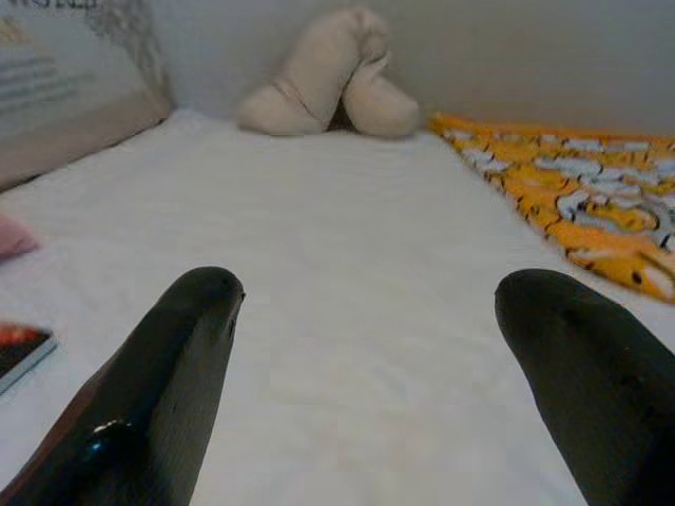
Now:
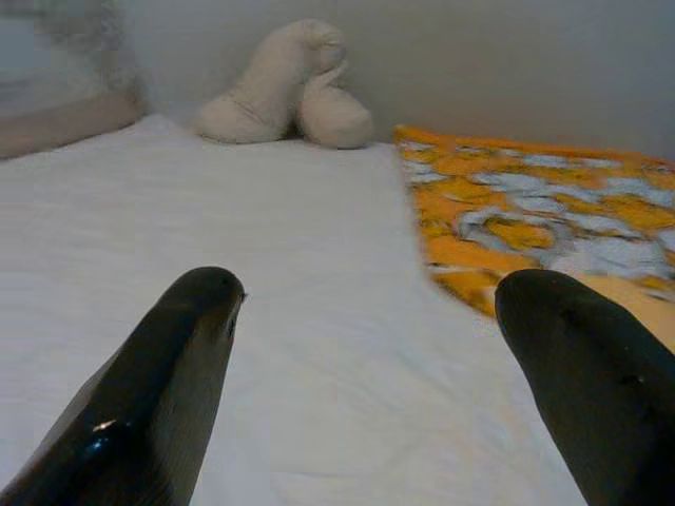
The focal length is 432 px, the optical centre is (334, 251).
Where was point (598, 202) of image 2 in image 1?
[658, 184]
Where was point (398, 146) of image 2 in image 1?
[442, 134]
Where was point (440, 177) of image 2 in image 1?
[506, 164]
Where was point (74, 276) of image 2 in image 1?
[243, 282]
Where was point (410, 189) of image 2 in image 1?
[490, 176]
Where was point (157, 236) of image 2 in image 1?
[289, 236]
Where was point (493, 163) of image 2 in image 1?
[544, 149]
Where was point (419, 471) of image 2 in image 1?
out of view
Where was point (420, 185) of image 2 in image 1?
[498, 172]
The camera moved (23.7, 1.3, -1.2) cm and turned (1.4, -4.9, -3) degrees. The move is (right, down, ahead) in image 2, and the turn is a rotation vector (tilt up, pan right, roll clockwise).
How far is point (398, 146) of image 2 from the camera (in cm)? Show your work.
Same point in image 1: (442, 134)
Lens distortion: small
With the camera's turn undone = (442, 134) rotated by (-1.4, 4.9, 3) degrees = (487, 149)
Parallax in x = 487 - 398 = 89 px
Pixels from centre = 487 - 334 = 153 px
Depth = (focal length × move right - pixels from centre × move ahead) / parallax = (432 × 23.7 - 153 × (-1.2)) / 89 = (10238.4 - (-183.6)) / 89 = 10422 / 89 = 117.1 cm
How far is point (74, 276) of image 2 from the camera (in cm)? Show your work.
Same point in image 1: (243, 282)
Lens distortion: small
With the camera's turn undone = (243, 282) rotated by (-1.4, 4.9, 3) degrees = (279, 288)
Parallax in x = 279 - 74 = 205 px
Pixels from centre = 279 - 334 = -55 px
Depth = (focal length × move right - pixels from centre × move ahead) / parallax = (432 × 23.7 - (-55) × (-1.2)) / 205 = (10238.4 - 66) / 205 = 10172.4 / 205 = 49.6 cm
